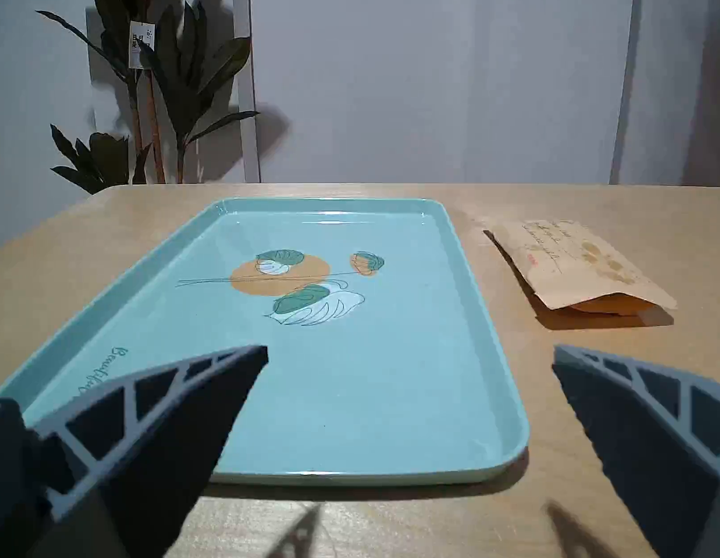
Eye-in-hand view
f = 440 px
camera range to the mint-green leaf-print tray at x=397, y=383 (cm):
22
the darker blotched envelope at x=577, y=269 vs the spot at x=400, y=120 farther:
spot at x=400, y=120
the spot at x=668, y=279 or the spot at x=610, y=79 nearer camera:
spot at x=668, y=279
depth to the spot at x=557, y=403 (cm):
20
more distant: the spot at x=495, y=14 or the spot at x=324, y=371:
spot at x=495, y=14
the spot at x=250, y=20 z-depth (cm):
140
